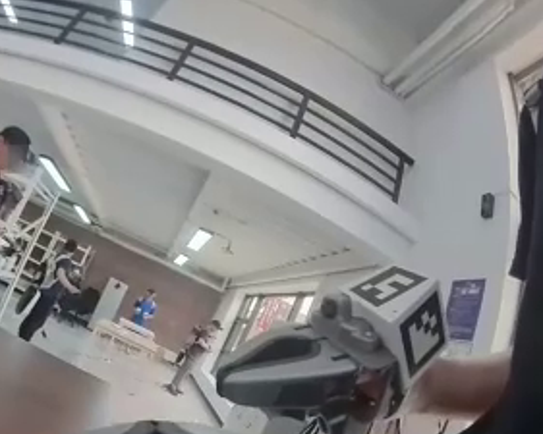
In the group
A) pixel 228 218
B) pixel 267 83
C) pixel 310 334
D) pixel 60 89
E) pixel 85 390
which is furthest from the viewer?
pixel 228 218

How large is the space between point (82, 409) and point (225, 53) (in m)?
3.233

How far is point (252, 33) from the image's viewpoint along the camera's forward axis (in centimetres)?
317.8

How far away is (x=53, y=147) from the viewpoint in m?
3.232

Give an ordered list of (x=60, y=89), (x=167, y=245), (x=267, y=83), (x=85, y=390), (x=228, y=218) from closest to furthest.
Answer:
(x=85, y=390) → (x=60, y=89) → (x=267, y=83) → (x=228, y=218) → (x=167, y=245)

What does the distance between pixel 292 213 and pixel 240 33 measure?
6.683 feet

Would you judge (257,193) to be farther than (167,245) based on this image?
No

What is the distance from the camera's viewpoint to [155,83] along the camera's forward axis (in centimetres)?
230.4

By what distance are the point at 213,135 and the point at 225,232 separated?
81.11 inches

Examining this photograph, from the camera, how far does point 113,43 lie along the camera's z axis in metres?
2.519

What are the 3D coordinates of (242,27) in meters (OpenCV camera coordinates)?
(-0.179, -2.106, 3.160)

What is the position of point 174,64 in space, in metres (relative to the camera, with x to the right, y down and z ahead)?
(-0.822, -1.519, 2.679)

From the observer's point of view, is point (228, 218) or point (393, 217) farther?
point (228, 218)

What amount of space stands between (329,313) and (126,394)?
3976 millimetres

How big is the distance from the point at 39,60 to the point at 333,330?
10.157 ft

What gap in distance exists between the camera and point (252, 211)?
362.5 cm

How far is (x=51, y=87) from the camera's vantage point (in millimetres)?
1992

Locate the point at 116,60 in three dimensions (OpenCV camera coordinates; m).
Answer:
(-1.338, -1.595, 2.471)

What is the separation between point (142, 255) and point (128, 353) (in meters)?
1.647

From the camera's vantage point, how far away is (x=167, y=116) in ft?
7.581

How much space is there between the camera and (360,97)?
348.7 centimetres

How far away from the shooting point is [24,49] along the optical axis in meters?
1.938
